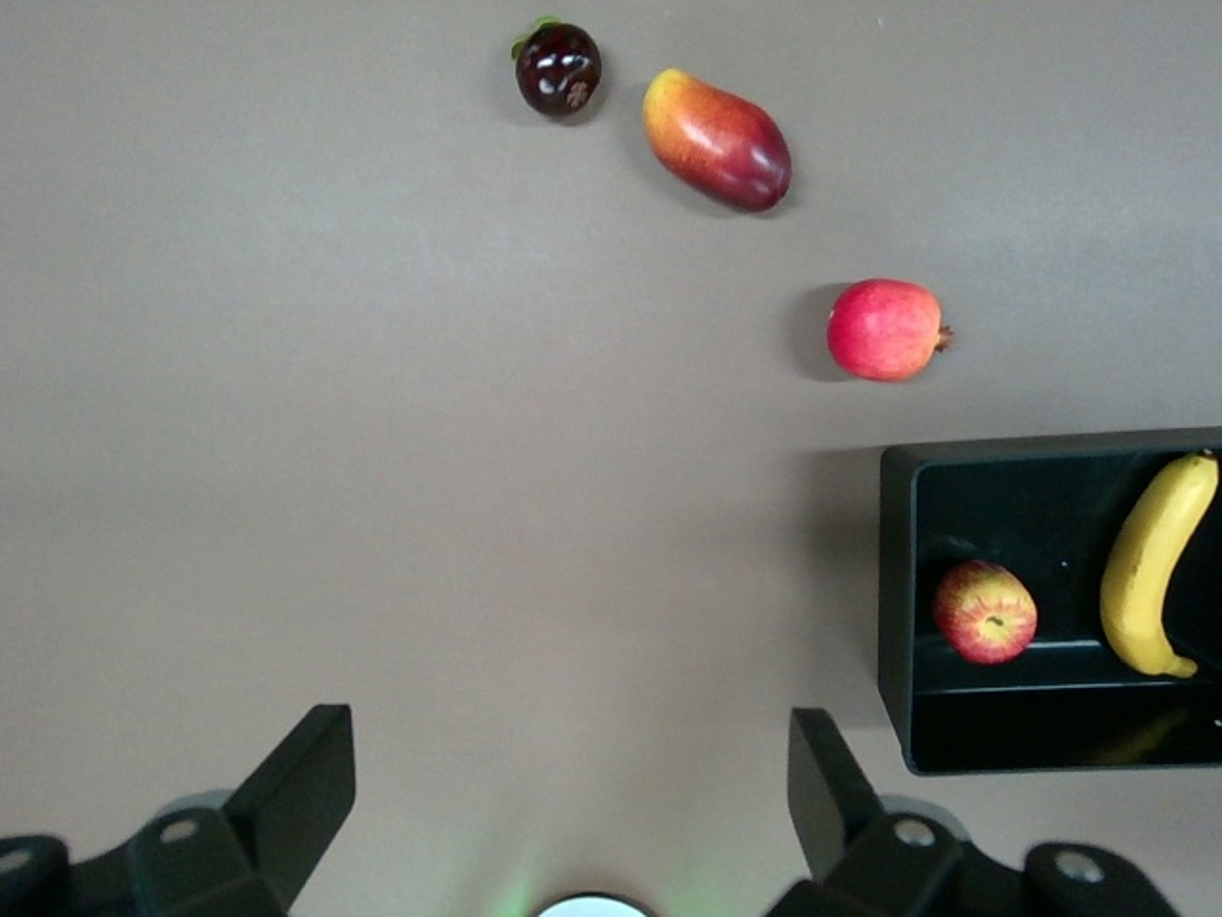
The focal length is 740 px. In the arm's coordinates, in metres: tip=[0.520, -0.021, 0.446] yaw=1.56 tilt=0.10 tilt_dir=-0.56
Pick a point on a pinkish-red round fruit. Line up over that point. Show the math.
Pinkish-red round fruit: pixel (884, 323)
Where the gripper would land: (633, 446)
Offset right in the image ≈ 0.179 m
Offset up in the image ≈ 0.094 m
Image right, in the arm's axes = (cos(yaw), sin(yaw)) = (cos(1.56), sin(1.56)) = (0.011, 1.000)
Image up, in the arm's axes = (-sin(yaw), cos(yaw)) = (-1.000, 0.011)
Move = offset right × image right + offset up × image up = 0.179 × (0.011, 1.000) + 0.094 × (-1.000, 0.011) = (-0.092, 0.180) m
Target = tip + move = (0.520, -0.021) + (-0.092, 0.180) = (0.428, 0.159) m
Length of the move = √((-0.092)² + 0.180²) = 0.202 m
Lined up before the move (within 0.02 m)? 0.202 ≥ 0.02, so no
